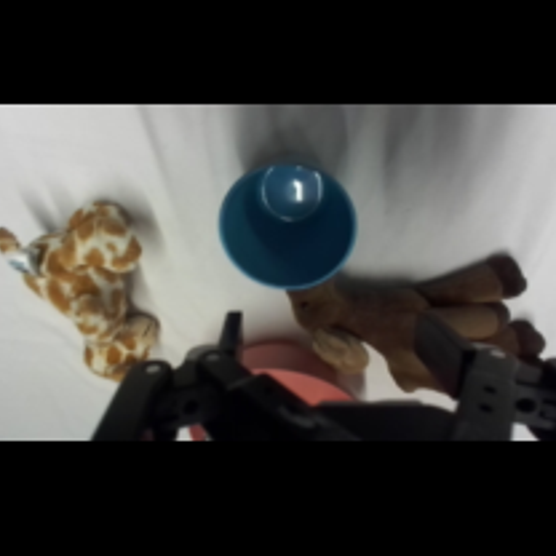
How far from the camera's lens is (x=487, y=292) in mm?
256

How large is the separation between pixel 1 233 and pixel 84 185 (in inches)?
2.74

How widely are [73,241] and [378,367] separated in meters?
0.294

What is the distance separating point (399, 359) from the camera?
263 millimetres

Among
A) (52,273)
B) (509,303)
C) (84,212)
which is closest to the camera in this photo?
(52,273)

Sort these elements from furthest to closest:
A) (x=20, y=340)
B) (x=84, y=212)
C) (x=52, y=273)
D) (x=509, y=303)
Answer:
(x=20, y=340) → (x=509, y=303) → (x=84, y=212) → (x=52, y=273)

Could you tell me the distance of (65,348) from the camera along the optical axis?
0.366 metres

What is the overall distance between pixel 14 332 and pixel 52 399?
11.0cm

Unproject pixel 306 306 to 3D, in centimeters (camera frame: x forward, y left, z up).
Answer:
(25.2, -2.2, -2.2)

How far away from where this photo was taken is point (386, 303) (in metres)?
0.257

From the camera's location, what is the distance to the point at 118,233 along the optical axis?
0.762 feet

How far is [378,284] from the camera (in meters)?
0.288

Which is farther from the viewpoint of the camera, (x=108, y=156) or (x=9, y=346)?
(x=9, y=346)

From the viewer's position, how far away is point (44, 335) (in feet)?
1.179

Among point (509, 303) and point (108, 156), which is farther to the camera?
point (509, 303)

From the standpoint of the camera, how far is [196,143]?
241 millimetres

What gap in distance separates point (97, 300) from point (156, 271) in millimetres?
68

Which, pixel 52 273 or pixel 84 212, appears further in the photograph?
pixel 84 212

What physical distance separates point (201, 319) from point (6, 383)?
296mm

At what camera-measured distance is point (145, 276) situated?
0.306 metres

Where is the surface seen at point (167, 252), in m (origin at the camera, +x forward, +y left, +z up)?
(0.291, 0.101, 0.023)

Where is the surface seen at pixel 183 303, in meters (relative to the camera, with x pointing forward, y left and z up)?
(0.318, 0.094, -0.025)

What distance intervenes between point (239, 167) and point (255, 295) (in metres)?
0.118
